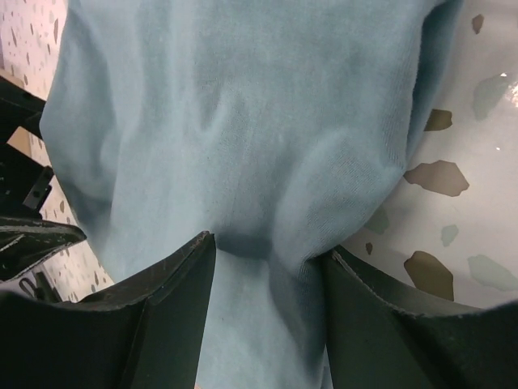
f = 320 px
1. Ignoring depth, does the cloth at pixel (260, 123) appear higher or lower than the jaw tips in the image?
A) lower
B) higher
B)
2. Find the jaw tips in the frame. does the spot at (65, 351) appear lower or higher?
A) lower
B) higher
A)
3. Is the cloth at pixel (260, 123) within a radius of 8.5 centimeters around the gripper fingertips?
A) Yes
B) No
A)
